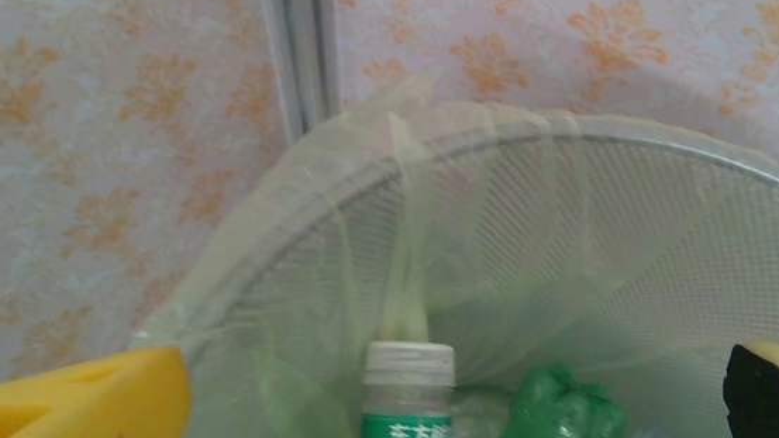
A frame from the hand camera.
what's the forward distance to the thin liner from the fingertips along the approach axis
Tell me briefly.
Something like 95 mm.
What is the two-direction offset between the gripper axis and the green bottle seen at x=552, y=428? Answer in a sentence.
The alignment correction needed for the green bottle seen at x=552, y=428 in the gripper frame is 56 mm to the right and 185 mm down.
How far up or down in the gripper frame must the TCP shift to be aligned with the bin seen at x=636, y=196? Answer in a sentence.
For the arm to point straight at the bin seen at x=636, y=196, its up/down shift in the end effector's frame is 27 mm down.
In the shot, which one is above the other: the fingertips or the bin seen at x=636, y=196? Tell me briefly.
In the shot, the bin seen at x=636, y=196 is above the fingertips.
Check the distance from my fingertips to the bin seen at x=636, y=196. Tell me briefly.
approx 136 mm
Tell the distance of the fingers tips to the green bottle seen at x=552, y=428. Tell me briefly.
roughly 238 mm
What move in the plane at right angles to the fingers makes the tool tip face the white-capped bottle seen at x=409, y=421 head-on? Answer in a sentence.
Adjust 17 mm to the left and 117 mm down.
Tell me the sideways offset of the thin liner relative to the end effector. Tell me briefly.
About 17 mm to the left.
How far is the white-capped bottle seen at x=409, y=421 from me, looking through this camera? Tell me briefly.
Roughly 223 mm from the viewpoint.
